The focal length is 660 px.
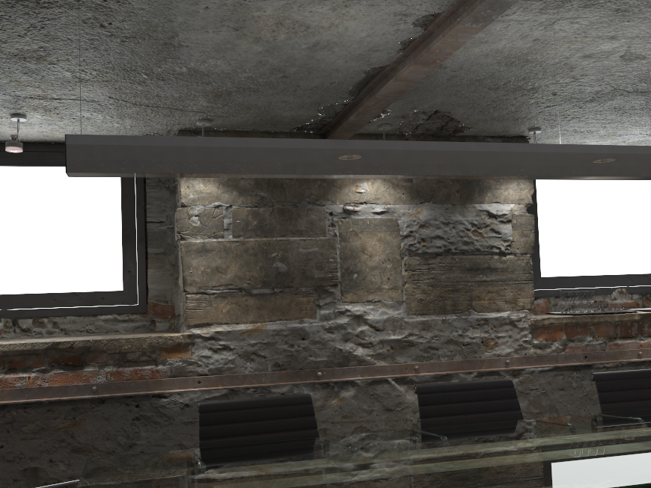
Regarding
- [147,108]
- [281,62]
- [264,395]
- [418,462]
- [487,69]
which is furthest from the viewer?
[264,395]

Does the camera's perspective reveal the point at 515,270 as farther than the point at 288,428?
Yes

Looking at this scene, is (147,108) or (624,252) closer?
(147,108)

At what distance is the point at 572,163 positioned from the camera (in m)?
2.32

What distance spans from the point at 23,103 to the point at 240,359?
1623 mm

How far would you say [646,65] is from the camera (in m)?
2.80

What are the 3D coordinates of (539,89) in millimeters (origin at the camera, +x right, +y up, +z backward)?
(972, 705, -3068)

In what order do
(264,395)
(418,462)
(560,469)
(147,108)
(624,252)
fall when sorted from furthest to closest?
(624,252) > (264,395) > (147,108) > (418,462) > (560,469)

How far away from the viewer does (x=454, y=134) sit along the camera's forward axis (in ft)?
12.8

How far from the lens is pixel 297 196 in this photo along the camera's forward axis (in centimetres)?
364

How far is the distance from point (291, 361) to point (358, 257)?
2.23 feet

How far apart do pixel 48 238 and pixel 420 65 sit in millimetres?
2341

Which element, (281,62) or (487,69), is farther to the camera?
(487,69)

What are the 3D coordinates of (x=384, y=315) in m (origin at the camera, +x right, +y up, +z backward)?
(0.33, -0.40, -3.70)

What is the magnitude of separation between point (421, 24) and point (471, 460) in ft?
4.77

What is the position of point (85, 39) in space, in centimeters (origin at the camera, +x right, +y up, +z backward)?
(-82, 70, -226)

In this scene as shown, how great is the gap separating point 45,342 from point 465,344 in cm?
226

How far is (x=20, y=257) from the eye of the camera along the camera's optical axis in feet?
11.8

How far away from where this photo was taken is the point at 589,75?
2.89 metres

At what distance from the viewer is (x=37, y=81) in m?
2.65

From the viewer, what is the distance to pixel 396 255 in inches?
148

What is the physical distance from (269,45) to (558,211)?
9.14ft

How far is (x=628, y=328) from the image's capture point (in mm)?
4098
